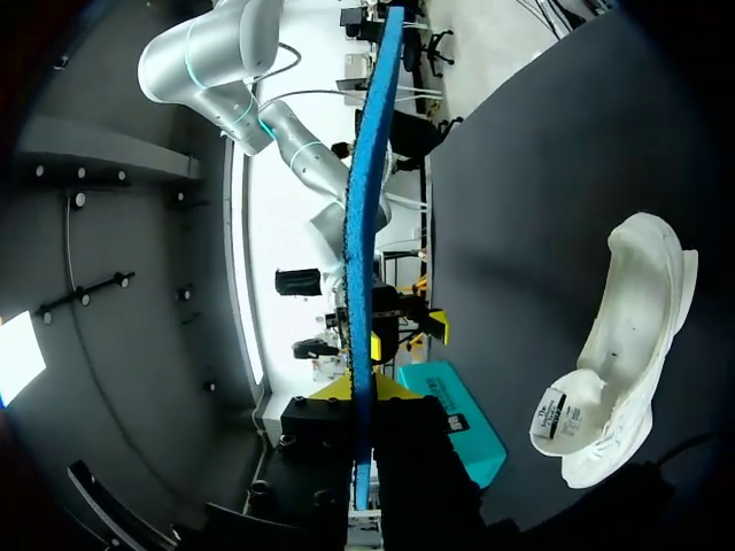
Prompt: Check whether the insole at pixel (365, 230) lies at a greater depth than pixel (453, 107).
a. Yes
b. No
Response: b.

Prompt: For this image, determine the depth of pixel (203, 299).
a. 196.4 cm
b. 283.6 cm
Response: b.

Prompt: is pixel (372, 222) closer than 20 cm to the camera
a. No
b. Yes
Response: b.

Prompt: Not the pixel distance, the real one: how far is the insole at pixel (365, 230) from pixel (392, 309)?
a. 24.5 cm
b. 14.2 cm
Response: a.

